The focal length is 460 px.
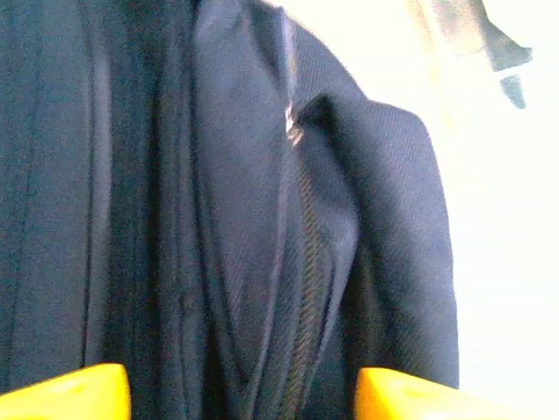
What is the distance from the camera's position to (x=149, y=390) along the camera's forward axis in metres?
0.109

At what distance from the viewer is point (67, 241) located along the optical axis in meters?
0.117

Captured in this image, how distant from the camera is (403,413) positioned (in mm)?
72

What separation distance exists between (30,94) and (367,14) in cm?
13.3

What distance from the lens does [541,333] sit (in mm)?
163

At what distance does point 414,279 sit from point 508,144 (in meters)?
0.099

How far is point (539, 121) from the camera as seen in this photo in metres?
0.176

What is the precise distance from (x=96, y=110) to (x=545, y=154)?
156mm

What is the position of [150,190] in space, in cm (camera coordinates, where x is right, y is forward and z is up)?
(-3.6, 12.5, 0.5)

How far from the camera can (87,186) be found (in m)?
0.120

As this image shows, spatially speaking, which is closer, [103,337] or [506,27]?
[103,337]

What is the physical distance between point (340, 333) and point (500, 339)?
3.26 inches

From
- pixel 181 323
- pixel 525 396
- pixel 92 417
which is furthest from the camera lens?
pixel 525 396

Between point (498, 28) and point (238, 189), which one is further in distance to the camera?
point (498, 28)

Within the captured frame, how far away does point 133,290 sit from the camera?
119mm

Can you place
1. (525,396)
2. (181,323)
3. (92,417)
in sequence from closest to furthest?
(92,417) → (181,323) → (525,396)

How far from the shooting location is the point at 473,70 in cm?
18.2

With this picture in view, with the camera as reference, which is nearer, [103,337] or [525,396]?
[103,337]

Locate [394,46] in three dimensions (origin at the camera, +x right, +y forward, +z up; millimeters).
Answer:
(46, 188, 65)

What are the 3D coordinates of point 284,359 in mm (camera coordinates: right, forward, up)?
(1, 95, -31)

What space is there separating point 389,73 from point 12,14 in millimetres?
138

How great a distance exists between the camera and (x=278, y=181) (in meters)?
0.105

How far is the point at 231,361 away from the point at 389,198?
0.052 meters
